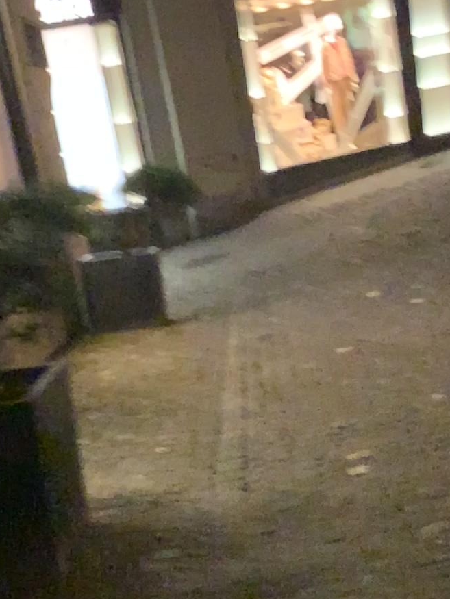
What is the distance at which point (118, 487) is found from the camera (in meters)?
4.32

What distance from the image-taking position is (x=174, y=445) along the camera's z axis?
479 centimetres

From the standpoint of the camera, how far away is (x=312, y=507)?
370 cm

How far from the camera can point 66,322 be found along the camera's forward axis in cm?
345

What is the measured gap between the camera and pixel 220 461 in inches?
175
